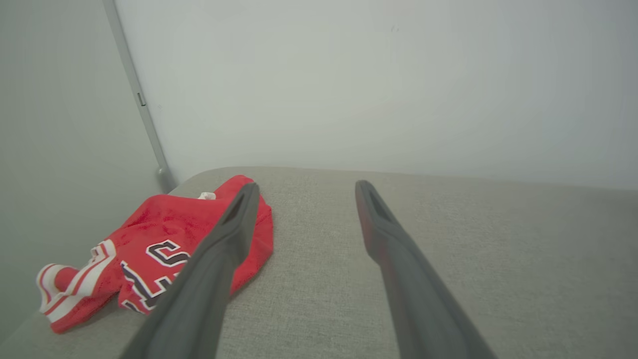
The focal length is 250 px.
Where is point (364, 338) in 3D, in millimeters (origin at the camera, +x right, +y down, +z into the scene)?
(39, 138, 198)

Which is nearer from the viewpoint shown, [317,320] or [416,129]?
[317,320]

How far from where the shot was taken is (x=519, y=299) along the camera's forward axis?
8.65 inches

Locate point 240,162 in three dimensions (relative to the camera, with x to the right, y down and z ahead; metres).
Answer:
(-0.225, -0.028, 0.718)

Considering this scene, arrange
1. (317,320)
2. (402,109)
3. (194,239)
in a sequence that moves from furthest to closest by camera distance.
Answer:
(402,109) → (194,239) → (317,320)

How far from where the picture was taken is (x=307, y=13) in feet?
1.702

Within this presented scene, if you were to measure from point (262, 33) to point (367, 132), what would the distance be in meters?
0.336

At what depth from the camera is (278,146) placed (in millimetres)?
672

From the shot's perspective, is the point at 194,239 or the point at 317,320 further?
the point at 194,239

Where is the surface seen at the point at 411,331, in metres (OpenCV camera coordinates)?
(0.022, 0.037, 0.055)

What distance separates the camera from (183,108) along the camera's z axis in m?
0.671

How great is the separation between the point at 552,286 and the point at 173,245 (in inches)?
14.76

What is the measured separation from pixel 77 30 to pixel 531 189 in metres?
0.946

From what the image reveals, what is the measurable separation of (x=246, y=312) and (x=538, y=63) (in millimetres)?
689

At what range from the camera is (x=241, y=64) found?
591 millimetres

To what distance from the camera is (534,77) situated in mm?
497

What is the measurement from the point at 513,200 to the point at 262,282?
1.259 feet

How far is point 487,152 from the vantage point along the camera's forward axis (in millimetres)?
582

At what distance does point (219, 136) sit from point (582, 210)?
30.46 inches

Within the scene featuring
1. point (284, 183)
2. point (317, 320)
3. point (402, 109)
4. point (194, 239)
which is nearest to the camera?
point (317, 320)

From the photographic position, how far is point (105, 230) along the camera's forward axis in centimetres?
58.9

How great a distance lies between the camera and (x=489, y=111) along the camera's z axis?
0.542m

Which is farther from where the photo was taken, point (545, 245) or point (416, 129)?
point (416, 129)
